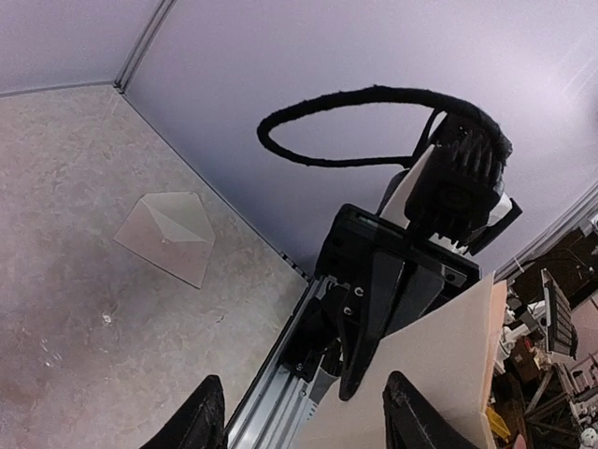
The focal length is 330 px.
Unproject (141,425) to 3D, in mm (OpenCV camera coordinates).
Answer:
(-184, 233, 305)

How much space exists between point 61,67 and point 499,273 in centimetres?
108.5

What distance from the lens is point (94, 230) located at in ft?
1.432

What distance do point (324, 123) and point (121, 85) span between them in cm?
57.6

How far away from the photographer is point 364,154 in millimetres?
660

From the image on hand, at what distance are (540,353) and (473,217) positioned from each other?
3.460 metres

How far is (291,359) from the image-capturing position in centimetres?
52.0

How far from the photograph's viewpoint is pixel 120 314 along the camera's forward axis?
384mm

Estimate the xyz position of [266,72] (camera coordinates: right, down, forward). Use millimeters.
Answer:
(-71, -327, 657)

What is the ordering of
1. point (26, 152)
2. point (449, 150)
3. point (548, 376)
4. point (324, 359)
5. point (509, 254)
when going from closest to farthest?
point (449, 150), point (26, 152), point (324, 359), point (509, 254), point (548, 376)

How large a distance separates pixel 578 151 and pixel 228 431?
812mm

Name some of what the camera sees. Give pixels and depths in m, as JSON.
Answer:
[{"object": "letter", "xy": [439, 374], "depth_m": 0.088}]

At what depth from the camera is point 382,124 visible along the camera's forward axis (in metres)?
0.627

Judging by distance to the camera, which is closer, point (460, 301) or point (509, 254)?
point (460, 301)

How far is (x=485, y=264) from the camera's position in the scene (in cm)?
65.6

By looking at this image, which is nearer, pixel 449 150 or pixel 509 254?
pixel 449 150

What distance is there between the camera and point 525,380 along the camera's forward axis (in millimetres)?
2341

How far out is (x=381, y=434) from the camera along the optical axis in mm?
99
